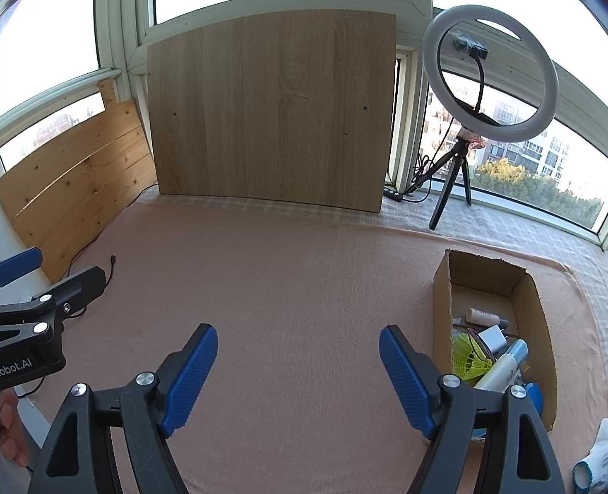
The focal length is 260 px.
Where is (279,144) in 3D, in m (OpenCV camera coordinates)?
(-0.046, -0.203, 0.477)

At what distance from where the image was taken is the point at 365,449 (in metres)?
0.20

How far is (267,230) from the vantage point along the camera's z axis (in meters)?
0.47

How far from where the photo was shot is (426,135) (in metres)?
0.50

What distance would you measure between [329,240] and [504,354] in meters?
0.33

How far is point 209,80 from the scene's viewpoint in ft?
1.40

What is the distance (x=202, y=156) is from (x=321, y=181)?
0.28 metres

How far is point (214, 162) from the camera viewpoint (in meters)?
0.52

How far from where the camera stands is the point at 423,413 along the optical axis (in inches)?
2.34

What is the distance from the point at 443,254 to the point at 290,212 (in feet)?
0.99

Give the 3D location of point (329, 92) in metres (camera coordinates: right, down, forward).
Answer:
(0.048, -0.283, 0.405)

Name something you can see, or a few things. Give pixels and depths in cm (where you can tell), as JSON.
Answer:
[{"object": "white charger", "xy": [492, 337], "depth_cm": 25.5}, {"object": "tripod", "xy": [458, 155], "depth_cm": 42.6}, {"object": "yellow shuttlecock", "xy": [468, 355], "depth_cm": 23.4}, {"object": "white glove", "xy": [601, 452]}, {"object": "small pale bottle", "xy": [482, 315], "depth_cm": 28.4}, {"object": "open cardboard box", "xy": [441, 300], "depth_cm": 29.9}]

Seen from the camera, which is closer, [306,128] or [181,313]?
[181,313]

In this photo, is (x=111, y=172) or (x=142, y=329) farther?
(x=111, y=172)

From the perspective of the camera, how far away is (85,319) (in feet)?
1.00

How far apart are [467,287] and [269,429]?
35.1 cm

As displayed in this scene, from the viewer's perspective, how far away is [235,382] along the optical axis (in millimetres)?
259

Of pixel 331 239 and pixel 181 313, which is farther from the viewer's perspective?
pixel 331 239
